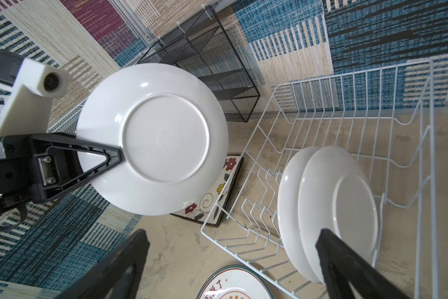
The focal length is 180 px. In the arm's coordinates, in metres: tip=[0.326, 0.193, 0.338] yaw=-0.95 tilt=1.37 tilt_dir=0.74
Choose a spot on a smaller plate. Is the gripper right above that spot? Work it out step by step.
Smaller plate: pixel (234, 282)
Where the gripper would land: below the image
Error right in the image ~ -0.164 m
Error up in the image ~ 0.062 m
Image right, in the arm's axes = (cos(yaw), sin(yaw)) = (cos(-0.95), sin(-0.95)) = (0.582, -0.813)
Image up, in the arm's axes = (-sin(yaw), cos(yaw)) = (0.813, 0.582)
Move = error right * image right + error up * image up = -0.164 * (0.582, -0.813) + 0.062 * (0.813, 0.582) = (-0.045, 0.169) m
Target = tip + move = (0.326, 0.193) + (-0.045, 0.169) = (0.281, 0.362) m
Length of the move = sqrt((-0.045)**2 + 0.169**2) = 0.175 m
Lined up (within 0.02 m)? 0.175 >= 0.02, so no
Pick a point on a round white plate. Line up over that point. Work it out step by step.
Round white plate: pixel (151, 112)
Where the gripper would land: below the image
Error right in the image ~ -0.094 m
Error up in the image ~ 0.149 m
Image right, in the arm's axes = (cos(yaw), sin(yaw)) = (cos(-0.95), sin(-0.95)) = (0.582, -0.813)
Image up, in the arm's axes = (-sin(yaw), cos(yaw)) = (0.813, 0.582)
Move = error right * image right + error up * image up = -0.094 * (0.582, -0.813) + 0.149 * (0.813, 0.582) = (0.066, 0.163) m
Target = tip + move = (0.326, 0.193) + (0.066, 0.163) = (0.392, 0.356) m
Length of the move = sqrt(0.066**2 + 0.163**2) = 0.176 m
Lined up to begin with (within 0.02 m)? 0.176 >= 0.02, so no
